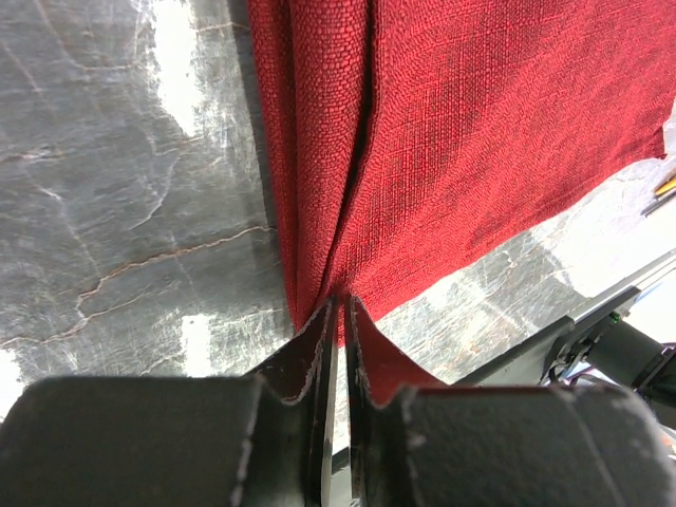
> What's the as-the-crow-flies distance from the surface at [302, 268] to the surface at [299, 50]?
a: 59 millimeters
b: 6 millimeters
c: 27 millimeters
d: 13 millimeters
a
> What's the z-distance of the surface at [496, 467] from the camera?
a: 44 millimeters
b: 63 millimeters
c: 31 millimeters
c
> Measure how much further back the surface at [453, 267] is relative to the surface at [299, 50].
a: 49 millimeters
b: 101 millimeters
b
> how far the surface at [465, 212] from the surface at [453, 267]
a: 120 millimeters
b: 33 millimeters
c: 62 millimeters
b
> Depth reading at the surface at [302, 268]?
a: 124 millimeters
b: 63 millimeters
a
